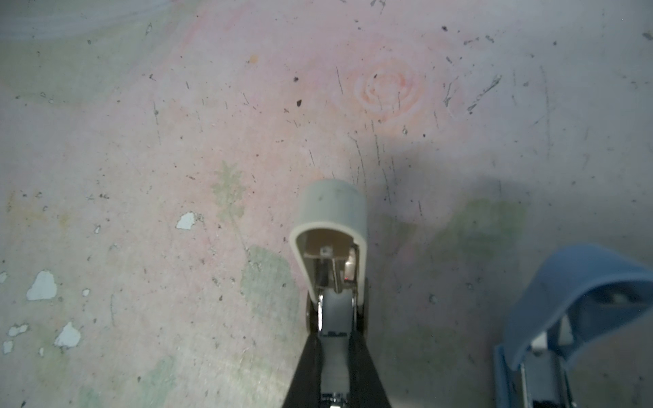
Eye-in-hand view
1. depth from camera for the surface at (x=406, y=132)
Depth: 13.3 cm.
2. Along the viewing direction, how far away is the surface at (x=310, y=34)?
I'd say 14.9 cm.
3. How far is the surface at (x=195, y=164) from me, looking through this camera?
Estimated at 14.4 cm.
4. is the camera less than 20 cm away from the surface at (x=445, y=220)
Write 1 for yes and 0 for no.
1
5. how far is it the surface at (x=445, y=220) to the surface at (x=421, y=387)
approx 7.9 cm
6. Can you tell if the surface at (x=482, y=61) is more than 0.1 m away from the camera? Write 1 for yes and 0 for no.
1
